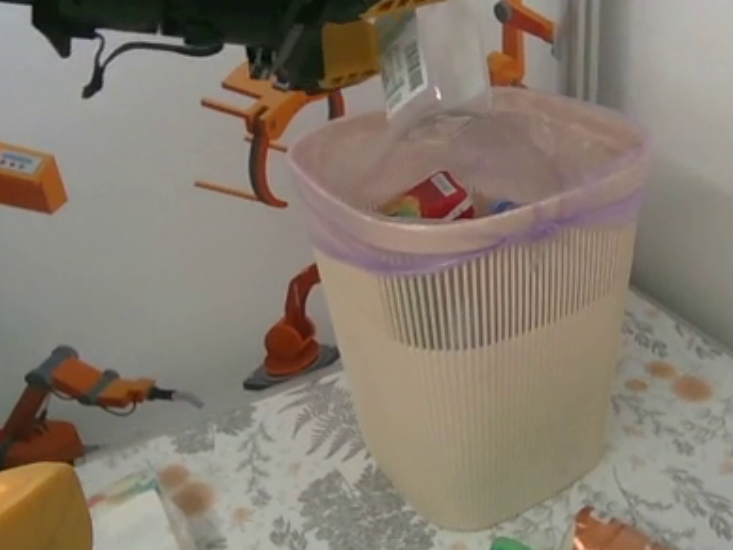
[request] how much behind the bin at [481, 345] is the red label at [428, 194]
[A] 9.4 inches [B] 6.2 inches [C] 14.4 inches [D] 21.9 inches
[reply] B
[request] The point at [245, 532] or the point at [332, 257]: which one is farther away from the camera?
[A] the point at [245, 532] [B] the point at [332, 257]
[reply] A
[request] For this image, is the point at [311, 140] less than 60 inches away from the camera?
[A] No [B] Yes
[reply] B
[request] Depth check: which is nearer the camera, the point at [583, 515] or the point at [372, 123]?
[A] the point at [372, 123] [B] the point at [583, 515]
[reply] B
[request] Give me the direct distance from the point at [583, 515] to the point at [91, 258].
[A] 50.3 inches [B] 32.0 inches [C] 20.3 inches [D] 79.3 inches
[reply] C
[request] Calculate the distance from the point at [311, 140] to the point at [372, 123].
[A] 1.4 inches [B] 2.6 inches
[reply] B
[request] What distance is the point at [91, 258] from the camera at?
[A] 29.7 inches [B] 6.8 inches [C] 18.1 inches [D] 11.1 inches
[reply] A
